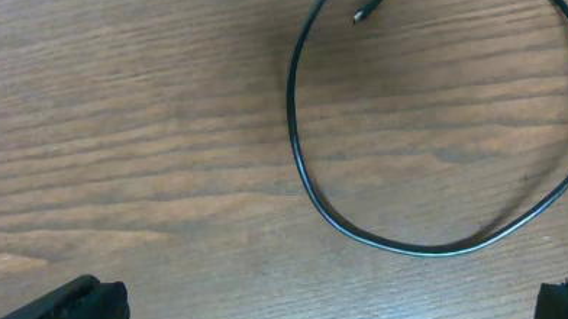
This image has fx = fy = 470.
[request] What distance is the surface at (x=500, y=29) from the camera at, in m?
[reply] ~0.278 m
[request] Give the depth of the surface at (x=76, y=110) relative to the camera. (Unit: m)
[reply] ~0.310 m
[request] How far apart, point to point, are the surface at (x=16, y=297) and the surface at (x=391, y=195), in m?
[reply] ~0.230 m
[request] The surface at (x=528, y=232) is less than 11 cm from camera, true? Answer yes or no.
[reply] no
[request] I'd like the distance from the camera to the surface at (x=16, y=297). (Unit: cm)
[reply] ~29.9 cm
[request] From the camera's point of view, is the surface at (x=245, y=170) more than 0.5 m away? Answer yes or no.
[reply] no
